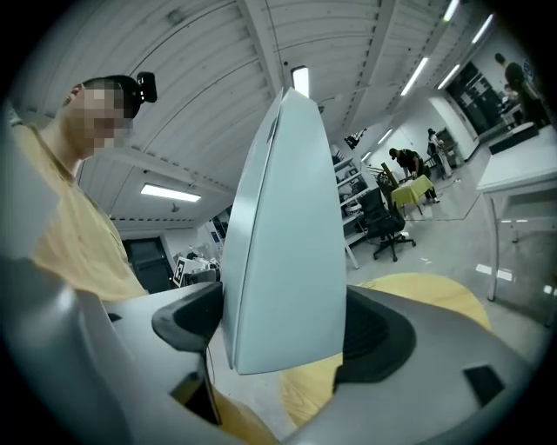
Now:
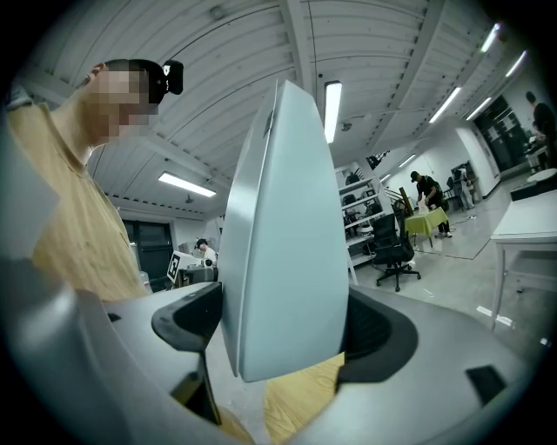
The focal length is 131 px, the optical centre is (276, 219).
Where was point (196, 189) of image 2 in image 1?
[180, 196]
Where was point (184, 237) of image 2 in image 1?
[177, 248]
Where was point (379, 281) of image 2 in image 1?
[375, 254]
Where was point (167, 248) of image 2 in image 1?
[162, 261]
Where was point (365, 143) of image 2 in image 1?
[340, 124]
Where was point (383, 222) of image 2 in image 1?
[369, 197]
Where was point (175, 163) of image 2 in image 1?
[155, 174]
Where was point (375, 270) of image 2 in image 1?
[370, 245]
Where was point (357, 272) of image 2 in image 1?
[353, 250]
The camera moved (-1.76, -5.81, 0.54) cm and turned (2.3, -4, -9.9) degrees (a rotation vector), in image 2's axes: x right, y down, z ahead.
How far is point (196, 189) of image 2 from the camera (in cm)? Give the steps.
Match in image 1: (180, 196)
Lens distortion: too large to triangulate
Estimated depth ≈ 217.3 cm
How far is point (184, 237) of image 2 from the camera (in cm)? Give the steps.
Match in image 1: (177, 248)
Lens distortion: too large to triangulate
Estimated depth ≈ 333.1 cm
